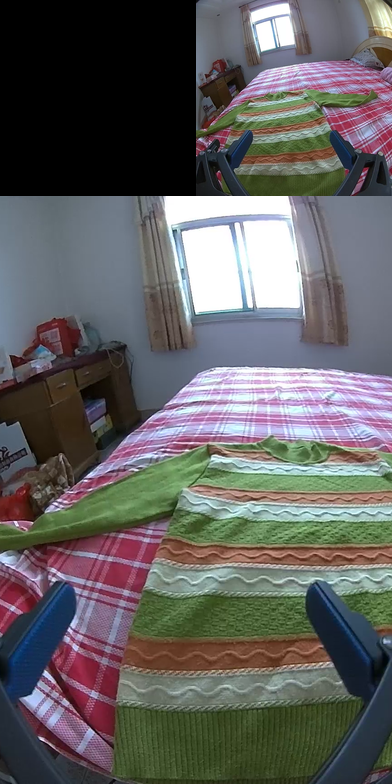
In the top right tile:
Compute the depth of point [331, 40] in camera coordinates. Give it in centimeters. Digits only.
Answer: 191
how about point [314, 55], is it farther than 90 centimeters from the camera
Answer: yes
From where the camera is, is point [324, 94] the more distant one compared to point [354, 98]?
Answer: yes
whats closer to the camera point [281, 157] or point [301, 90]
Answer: point [281, 157]
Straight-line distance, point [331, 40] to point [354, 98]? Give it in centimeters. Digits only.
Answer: 220
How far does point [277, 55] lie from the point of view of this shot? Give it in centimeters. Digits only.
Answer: 213
